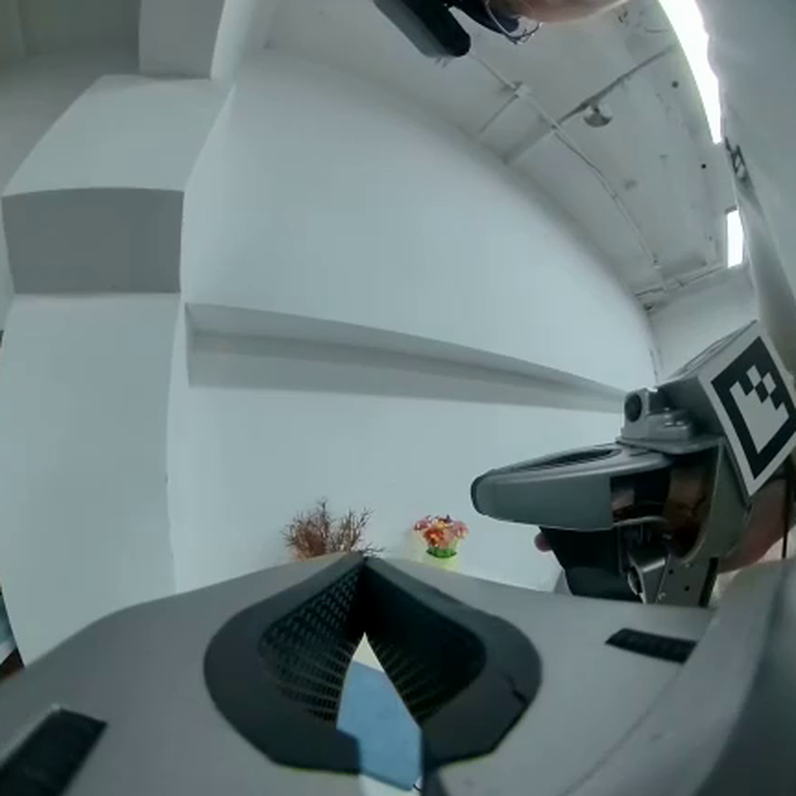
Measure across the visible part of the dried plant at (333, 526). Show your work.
True size ≈ 21.9 cm
Opposite edges: (284, 531), (367, 524)
Apparent size = √((367 − 284)² + (531 − 524)²) = 83 px
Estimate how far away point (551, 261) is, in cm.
141.1
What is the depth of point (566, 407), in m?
1.489
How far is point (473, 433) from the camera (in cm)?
105.0
